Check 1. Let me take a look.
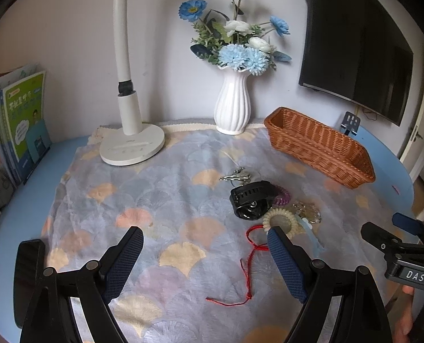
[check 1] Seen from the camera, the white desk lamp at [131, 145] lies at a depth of 35.4 cm.
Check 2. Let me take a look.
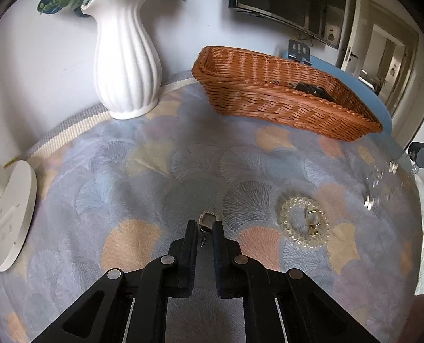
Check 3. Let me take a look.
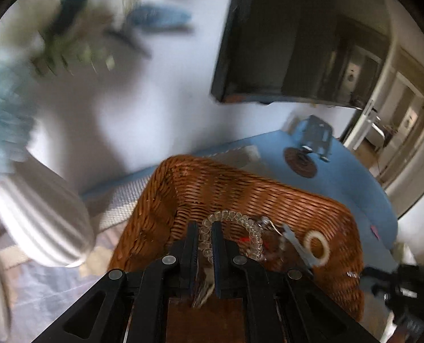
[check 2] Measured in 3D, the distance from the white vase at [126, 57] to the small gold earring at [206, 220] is 19.0 cm.
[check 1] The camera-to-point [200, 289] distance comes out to 16.7 cm.
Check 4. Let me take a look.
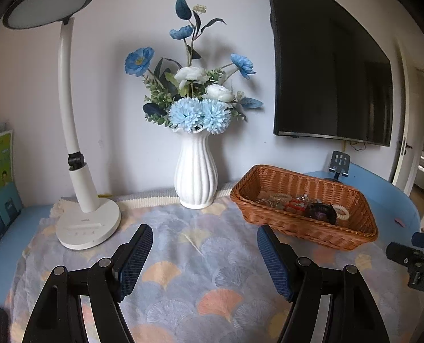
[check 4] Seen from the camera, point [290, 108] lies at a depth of 35.4 cm.
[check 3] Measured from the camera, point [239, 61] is 10.9 cm away.
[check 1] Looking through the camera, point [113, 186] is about 27.8 cm away.
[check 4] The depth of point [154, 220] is 32.7 cm.
